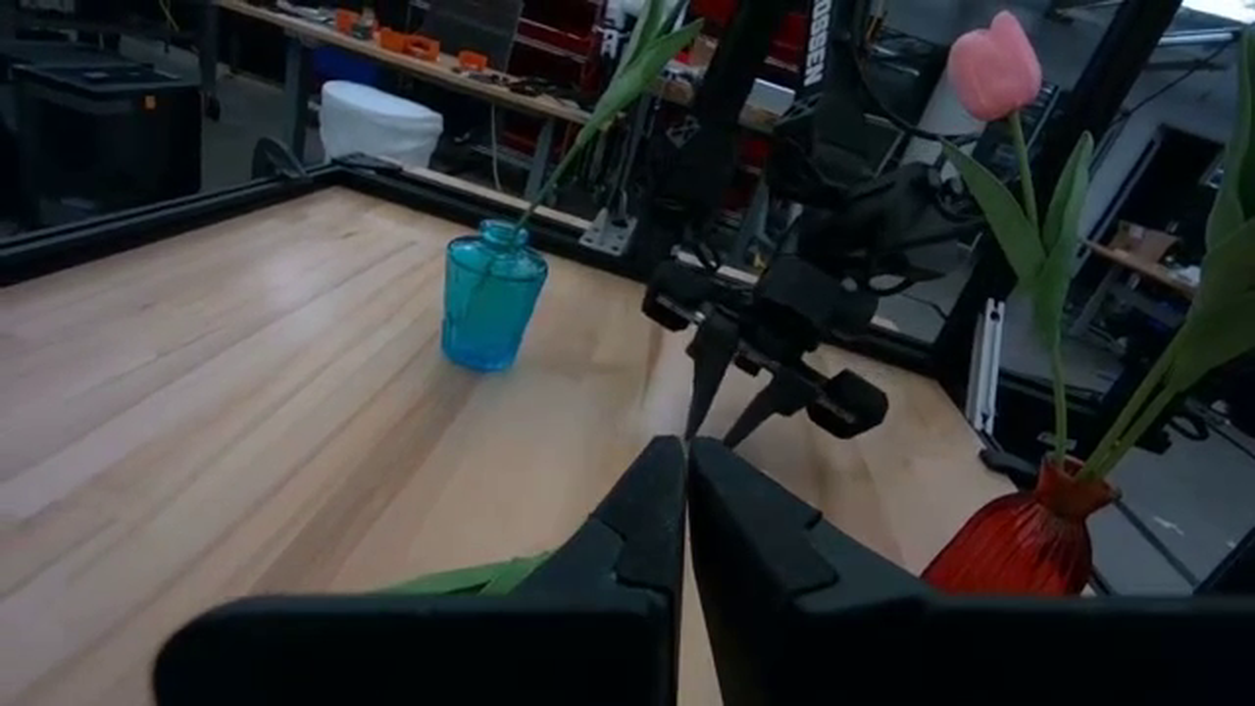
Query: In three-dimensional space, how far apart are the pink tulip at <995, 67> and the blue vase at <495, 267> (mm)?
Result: Approximately 293 millimetres.
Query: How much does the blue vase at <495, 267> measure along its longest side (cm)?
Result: I'd say 10.3 centimetres.
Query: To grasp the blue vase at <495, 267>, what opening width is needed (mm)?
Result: Roughly 59 millimetres.
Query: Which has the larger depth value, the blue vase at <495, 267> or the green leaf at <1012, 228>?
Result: Probably the blue vase.
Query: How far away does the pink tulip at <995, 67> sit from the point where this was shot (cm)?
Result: 29.3 centimetres, roughly.
